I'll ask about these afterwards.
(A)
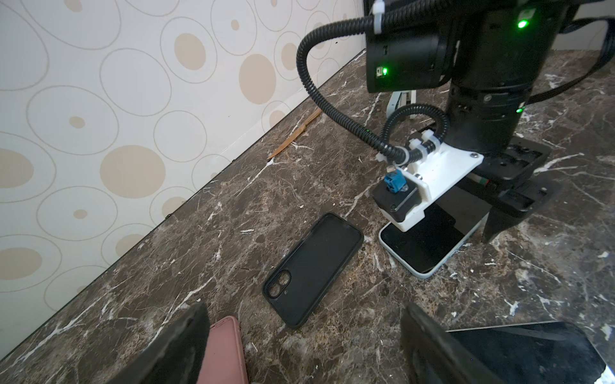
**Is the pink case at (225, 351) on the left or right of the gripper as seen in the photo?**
Left

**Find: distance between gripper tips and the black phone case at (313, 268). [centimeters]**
21.1cm

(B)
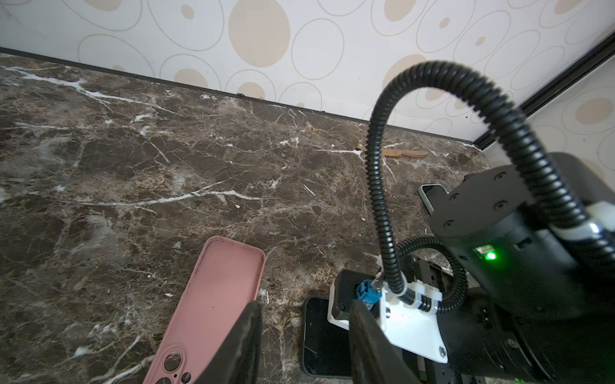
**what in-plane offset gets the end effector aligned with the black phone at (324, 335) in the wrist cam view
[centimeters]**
Right by 2.5cm, down by 16.8cm

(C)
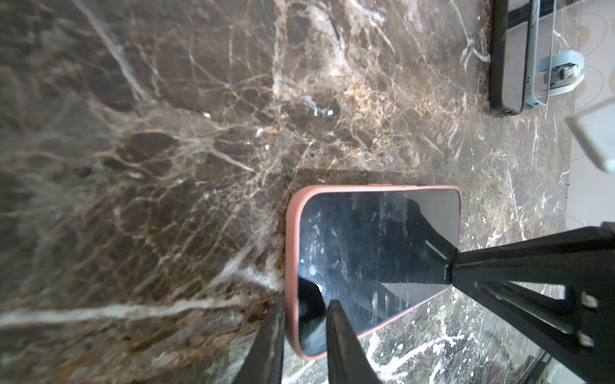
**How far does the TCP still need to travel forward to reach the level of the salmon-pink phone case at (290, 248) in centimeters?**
1.0cm

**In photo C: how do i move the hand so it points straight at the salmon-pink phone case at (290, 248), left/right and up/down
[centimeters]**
Left by 0.5cm, up by 2.7cm

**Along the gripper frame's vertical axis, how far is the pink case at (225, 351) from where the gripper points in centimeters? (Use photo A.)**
Down by 19.9cm

